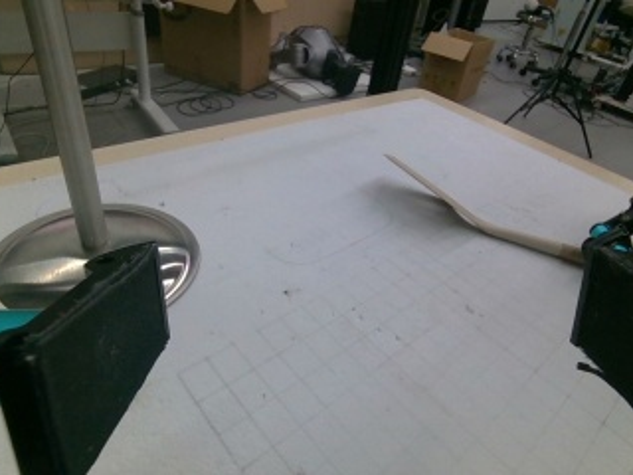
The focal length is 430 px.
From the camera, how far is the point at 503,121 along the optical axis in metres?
2.67

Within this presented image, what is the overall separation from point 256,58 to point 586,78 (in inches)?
105.43

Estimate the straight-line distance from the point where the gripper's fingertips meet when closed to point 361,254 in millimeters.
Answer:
266

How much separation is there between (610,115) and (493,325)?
3.54 meters

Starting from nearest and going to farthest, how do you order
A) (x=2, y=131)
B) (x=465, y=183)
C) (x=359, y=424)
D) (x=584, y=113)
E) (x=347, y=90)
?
1. (x=359, y=424)
2. (x=465, y=183)
3. (x=2, y=131)
4. (x=347, y=90)
5. (x=584, y=113)

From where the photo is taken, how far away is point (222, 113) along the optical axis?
2126 mm

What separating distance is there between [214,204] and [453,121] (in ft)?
1.45

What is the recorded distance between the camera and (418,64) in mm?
3224

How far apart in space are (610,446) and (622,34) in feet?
16.41

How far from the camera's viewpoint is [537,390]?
0.29m

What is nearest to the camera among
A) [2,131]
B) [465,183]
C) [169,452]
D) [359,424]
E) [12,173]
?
[169,452]

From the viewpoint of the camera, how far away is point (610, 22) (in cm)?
398.4

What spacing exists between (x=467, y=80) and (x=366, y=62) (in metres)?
0.77

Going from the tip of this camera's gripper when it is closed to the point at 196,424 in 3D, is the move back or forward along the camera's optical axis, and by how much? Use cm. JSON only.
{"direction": "forward", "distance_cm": 12.8}

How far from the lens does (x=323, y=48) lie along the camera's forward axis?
2.54m

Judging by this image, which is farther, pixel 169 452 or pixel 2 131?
pixel 2 131

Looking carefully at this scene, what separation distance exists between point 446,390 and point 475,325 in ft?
0.23

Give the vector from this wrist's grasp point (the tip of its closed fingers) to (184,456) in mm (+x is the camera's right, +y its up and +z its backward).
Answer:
(-82, -108, -114)

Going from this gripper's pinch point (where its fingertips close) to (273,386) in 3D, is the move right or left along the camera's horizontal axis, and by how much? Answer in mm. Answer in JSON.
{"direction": "left", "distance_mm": 38}

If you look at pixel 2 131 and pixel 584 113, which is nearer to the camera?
pixel 2 131

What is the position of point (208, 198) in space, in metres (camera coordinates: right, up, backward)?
(-0.103, 0.037, -0.415)

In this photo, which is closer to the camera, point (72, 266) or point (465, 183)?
point (72, 266)

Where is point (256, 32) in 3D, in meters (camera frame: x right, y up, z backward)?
(-0.317, 1.079, -2.263)

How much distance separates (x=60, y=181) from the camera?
1.333 ft

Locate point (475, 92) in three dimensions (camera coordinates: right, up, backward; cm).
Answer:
(114.1, 104.3, -304.2)

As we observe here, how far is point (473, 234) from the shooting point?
16.78 inches

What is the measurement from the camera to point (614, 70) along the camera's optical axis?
3417 mm
